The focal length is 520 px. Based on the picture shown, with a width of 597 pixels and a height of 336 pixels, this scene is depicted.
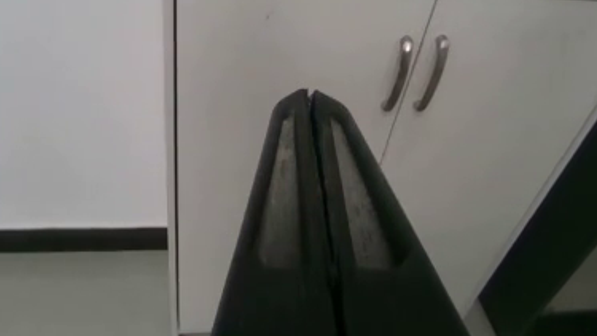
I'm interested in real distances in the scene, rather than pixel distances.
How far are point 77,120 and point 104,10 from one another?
22.5 cm

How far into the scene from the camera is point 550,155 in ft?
2.36

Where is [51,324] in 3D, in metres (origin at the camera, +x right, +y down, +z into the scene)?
(-0.487, 0.307, 1.018)

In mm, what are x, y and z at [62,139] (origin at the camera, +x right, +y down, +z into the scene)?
(-427, -52, 916)

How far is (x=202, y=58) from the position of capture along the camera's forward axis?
495 millimetres

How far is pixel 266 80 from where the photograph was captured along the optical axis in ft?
1.75

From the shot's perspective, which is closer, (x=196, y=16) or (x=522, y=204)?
(x=196, y=16)

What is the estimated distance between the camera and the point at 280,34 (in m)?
0.50

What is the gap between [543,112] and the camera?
2.152 ft

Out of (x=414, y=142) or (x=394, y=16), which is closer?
(x=394, y=16)

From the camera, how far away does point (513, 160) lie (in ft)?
2.34

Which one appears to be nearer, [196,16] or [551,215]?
[196,16]

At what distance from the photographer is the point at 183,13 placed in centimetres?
45.7

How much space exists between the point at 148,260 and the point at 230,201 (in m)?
0.56

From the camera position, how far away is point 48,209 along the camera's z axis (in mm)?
1035

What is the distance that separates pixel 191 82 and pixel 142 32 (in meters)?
0.34

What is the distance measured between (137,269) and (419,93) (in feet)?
2.54

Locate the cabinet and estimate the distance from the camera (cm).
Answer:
(398, 77), 55.3 cm
